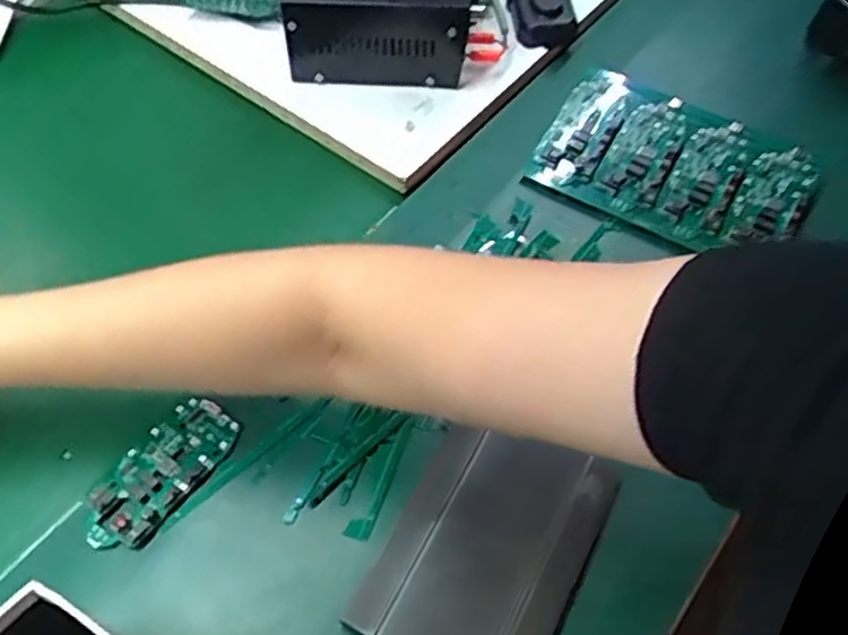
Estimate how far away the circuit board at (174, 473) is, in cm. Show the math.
Endpoints: (222, 408), (90, 547)
True size ≈ 11.1 cm
Apparent size = √((222 − 90)² + (547 − 408)²) = 192 px
Focal length ≈ 810 px
Depth = focal length × true size / apparent size = 810 × 11.1 / 192 = 46.8 cm
